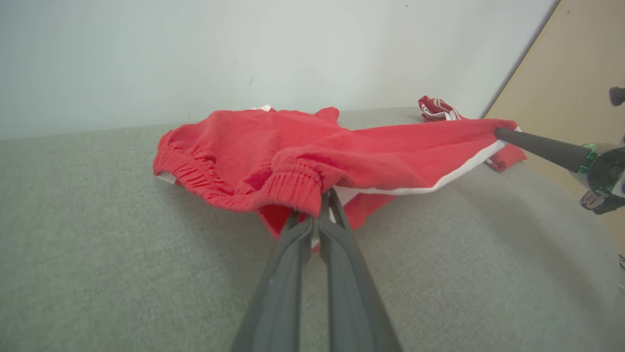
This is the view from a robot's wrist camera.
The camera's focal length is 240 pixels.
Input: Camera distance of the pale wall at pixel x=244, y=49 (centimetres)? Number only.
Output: 43
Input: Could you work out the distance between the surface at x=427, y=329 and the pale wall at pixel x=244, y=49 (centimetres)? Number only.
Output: 49
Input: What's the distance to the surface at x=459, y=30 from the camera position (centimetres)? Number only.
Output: 71
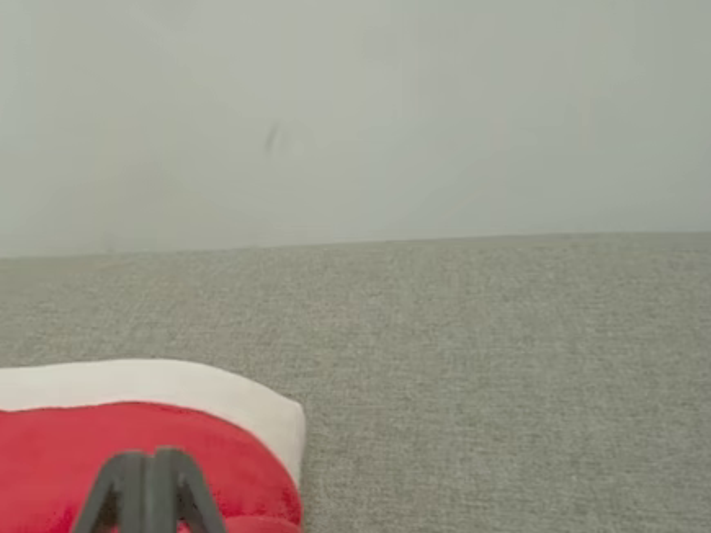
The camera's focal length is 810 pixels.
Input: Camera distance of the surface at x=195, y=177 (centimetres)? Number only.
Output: 52
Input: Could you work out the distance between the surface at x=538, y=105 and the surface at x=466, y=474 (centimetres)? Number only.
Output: 32
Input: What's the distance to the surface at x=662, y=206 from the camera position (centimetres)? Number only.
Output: 51
